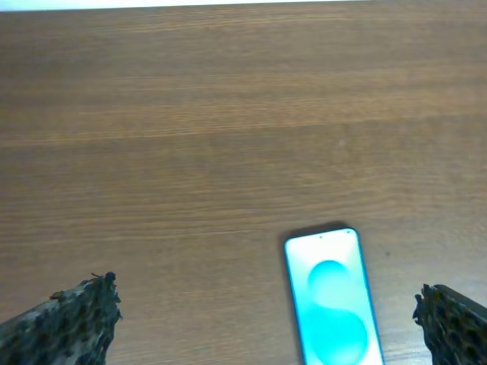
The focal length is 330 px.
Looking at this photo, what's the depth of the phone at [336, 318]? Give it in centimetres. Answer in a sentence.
The phone at [336, 318] sits about 31.6 cm away.

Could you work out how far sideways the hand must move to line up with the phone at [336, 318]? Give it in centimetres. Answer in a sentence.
That's 6.0 cm to the right.

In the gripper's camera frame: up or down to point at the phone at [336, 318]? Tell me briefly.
Looks like down.

